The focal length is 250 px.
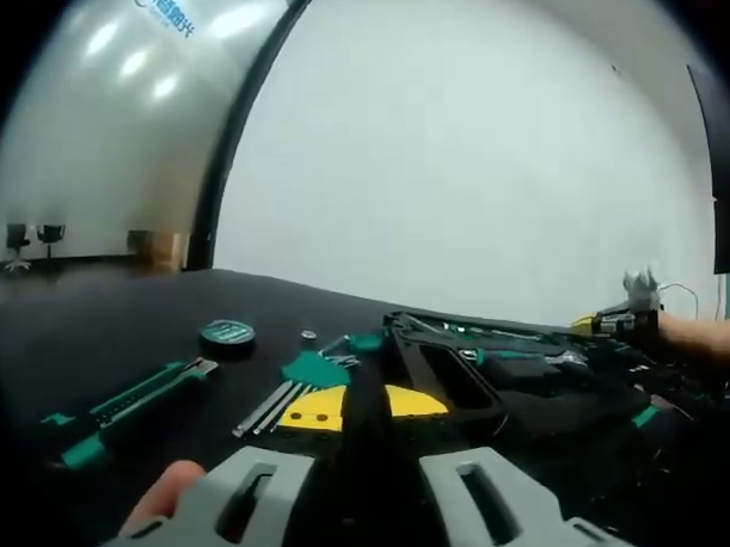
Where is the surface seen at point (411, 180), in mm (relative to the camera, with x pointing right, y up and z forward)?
(118, 237, 611)

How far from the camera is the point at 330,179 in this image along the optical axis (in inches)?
24.28

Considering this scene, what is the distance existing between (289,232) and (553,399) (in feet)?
2.081

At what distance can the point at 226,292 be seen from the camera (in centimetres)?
35.8

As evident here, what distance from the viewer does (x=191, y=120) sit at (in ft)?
1.420

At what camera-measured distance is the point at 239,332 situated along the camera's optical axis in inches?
8.13

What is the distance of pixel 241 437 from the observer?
0.324 ft

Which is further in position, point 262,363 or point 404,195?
point 404,195

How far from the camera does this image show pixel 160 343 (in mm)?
154

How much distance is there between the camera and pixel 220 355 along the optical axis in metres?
0.176

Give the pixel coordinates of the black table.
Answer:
(92, 331)

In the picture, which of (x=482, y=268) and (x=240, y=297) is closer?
(x=240, y=297)

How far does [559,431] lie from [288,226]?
657 mm

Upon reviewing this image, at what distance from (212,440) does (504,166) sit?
2.605ft

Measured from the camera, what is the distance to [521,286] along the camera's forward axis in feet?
2.044

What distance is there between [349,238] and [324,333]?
1.272 feet

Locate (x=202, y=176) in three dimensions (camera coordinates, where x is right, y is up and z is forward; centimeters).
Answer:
(-45.9, 27.3, 56.8)

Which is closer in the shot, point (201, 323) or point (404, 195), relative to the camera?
point (201, 323)
